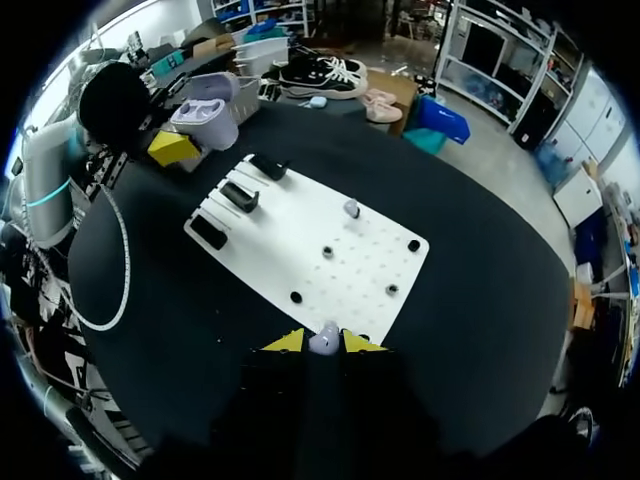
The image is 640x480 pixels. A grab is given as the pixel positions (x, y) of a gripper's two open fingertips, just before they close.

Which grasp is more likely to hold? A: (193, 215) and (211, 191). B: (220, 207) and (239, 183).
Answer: B

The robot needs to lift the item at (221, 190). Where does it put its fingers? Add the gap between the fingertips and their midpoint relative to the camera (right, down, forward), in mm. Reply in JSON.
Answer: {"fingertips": [[232, 214], [252, 191]], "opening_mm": 42, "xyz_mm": [-108, -64, 258]}

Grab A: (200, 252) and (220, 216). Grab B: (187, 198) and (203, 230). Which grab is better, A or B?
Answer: A

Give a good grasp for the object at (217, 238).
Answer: [[201, 248], [220, 221]]

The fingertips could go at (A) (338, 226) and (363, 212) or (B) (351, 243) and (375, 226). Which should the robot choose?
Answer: A

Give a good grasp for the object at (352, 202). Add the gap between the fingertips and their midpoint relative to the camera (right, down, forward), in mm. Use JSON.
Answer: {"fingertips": [[334, 215], [364, 220]], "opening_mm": 36, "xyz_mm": [29, -39, 242]}

